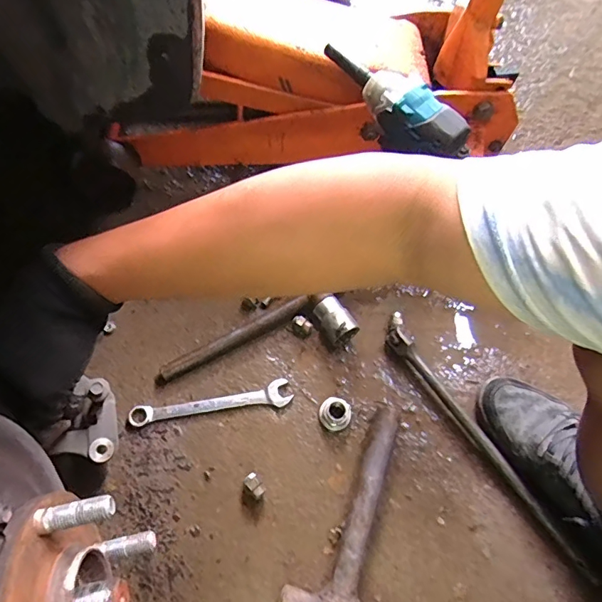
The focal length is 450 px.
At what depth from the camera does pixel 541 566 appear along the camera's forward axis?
0.521 m

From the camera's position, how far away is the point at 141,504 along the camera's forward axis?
53.0 cm

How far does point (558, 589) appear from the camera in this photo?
0.511 meters

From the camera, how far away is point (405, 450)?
0.569 meters

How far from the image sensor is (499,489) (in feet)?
1.815

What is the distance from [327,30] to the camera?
633 millimetres

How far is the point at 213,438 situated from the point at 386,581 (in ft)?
0.846

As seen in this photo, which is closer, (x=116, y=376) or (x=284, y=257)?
(x=284, y=257)

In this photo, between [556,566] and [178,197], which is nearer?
[556,566]

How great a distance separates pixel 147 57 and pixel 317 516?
0.494 m

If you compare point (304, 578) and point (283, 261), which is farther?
point (304, 578)

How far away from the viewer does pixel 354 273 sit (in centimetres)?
28.4

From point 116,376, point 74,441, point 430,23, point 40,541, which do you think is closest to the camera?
point 40,541

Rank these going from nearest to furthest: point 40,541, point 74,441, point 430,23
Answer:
1. point 40,541
2. point 74,441
3. point 430,23

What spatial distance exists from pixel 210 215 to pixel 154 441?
0.387m

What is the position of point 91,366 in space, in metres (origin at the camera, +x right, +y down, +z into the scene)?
(-0.275, 0.086, 0.595)

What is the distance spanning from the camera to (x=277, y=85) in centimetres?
61.1

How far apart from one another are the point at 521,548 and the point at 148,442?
46.2 cm

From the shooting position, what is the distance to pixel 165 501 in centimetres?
53.4

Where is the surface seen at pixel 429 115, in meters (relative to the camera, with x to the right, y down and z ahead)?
(0.138, -0.200, 0.488)

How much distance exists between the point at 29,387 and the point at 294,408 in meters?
0.347

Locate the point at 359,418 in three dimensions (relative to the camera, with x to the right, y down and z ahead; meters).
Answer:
(0.076, 0.152, 0.583)

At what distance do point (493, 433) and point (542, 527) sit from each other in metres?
0.117
